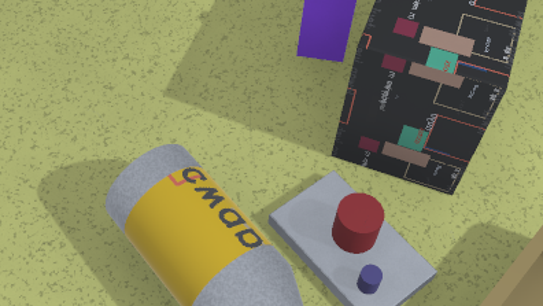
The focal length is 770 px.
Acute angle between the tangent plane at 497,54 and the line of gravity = 90°
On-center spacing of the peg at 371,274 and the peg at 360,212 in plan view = 2.5 cm
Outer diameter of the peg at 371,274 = 0.9 cm
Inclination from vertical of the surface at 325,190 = 90°
